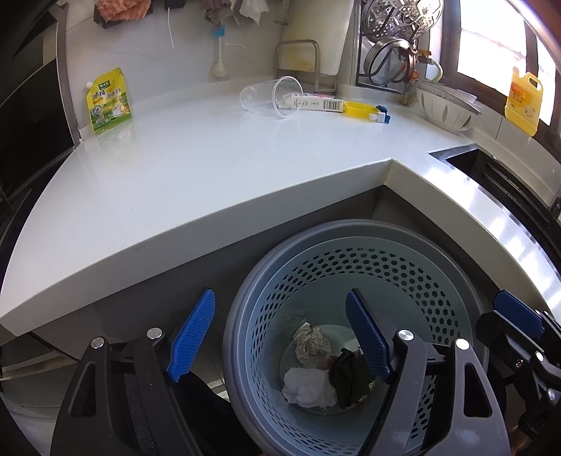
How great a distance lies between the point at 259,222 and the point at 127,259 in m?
0.105

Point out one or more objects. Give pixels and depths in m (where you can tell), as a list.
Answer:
- yellow detergent bottle [523,102]
- white counter [196,168]: 0.184 m
- white carton [315,104]: 0.340 m

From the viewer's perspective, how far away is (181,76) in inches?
17.88

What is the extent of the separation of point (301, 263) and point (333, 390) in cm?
24.5

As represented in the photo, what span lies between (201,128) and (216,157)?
125mm

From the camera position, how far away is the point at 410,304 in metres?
0.254

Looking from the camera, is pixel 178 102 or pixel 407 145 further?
pixel 178 102

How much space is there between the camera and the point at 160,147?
0.765 ft

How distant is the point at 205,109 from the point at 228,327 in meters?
0.409

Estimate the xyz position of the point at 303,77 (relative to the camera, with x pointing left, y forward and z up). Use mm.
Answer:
(-69, 513, 467)

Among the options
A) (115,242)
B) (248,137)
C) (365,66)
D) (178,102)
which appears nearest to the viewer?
(115,242)

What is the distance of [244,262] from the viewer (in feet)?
0.662

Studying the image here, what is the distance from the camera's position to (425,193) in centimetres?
19.0

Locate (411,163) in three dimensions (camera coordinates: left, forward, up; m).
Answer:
(-0.152, 0.207, 0.082)

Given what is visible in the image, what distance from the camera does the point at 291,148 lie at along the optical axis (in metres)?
0.212

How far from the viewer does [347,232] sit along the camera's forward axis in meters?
0.232

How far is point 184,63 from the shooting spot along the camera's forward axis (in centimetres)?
43.1
